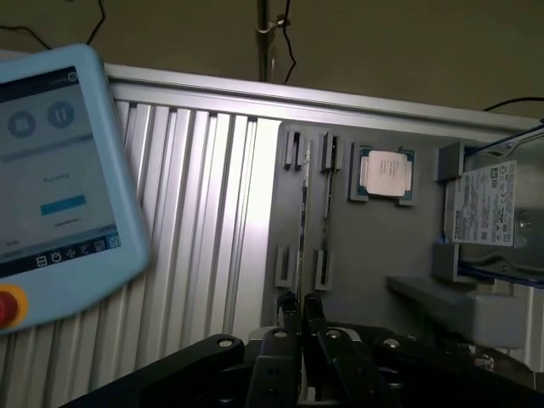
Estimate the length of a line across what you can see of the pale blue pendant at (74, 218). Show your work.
Physical size ~ 23.1 cm
Endpoints: (74, 44), (74, 314)
Size in pixels = 314 - 44 = 270 px
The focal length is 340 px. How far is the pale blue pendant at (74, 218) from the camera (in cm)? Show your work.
Distance from the camera = focal length * physical size / size in pixels = 340 * 23.1 / 270 = 29.1 cm
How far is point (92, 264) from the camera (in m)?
0.28
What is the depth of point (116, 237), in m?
0.29
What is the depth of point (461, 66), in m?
1.22
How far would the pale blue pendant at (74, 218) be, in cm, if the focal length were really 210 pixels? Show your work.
Distance from the camera = focal length * physical size / size in pixels = 210 * 23.1 / 270 = 18.0 cm
